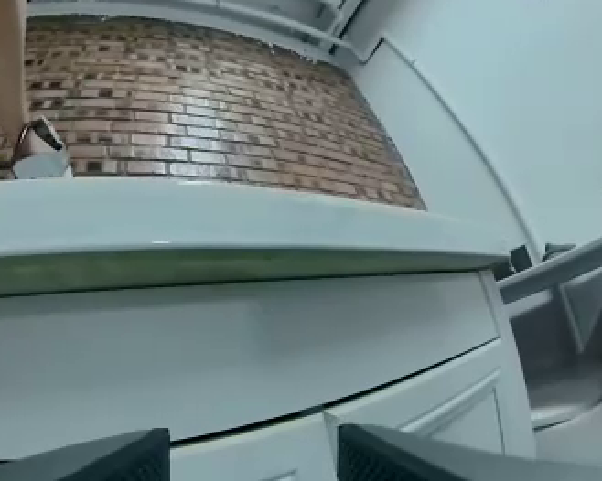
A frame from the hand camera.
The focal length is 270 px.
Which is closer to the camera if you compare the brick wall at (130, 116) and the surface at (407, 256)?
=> Of the brick wall at (130, 116) and the surface at (407, 256), the camera is closer to the surface at (407, 256).
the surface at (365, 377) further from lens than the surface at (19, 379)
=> Yep
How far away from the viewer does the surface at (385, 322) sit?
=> From where the picture was taken, the surface at (385, 322) is about 22.5 cm away.
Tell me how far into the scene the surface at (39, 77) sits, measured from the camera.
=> Seen from the camera, the surface at (39, 77) lies at a depth of 70.8 cm.
